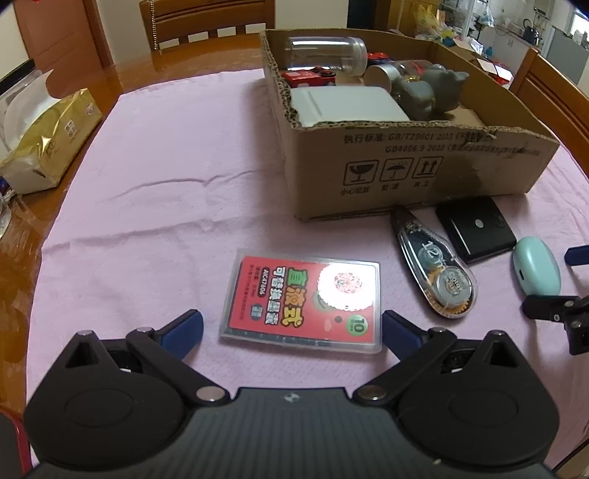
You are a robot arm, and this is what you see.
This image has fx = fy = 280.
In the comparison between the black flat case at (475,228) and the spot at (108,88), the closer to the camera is the black flat case at (475,228).
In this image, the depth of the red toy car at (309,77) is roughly 21.1 cm.
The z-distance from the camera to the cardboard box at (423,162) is 15.0 cm.
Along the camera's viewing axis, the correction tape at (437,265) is 15.7 cm out.
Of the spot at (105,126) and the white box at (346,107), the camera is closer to the white box at (346,107).
